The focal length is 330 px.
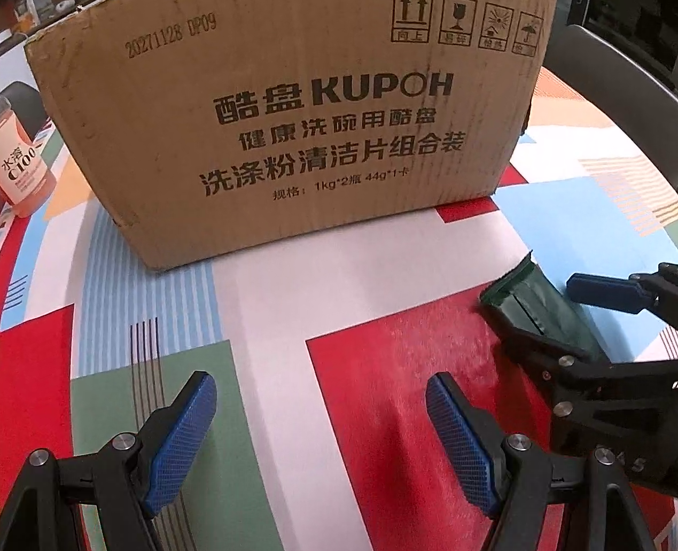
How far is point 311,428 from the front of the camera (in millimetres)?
136

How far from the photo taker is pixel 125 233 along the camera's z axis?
0.141 m

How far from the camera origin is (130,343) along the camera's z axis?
6.14 inches

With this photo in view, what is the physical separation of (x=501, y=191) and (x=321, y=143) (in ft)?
0.500

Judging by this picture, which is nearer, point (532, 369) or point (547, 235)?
point (532, 369)

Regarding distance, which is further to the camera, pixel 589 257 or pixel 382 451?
pixel 589 257

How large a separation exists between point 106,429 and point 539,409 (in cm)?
22.8

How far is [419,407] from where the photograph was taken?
0.141 m

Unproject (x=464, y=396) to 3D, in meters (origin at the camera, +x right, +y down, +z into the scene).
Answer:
(0.041, 0.039, 0.097)

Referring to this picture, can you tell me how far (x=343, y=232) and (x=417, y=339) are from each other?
3.00 inches

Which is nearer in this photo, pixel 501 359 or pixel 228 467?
pixel 228 467

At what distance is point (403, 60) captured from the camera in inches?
4.38

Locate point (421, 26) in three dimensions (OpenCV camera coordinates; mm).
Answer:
(34, -98, 99)

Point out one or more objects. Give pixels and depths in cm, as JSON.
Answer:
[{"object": "brown cardboard box", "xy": [293, 113], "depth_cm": 12.1}]

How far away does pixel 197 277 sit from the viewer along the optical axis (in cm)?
17.9

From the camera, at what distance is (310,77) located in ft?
0.359

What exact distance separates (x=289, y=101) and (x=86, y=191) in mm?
244

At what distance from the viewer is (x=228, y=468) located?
0.407 feet
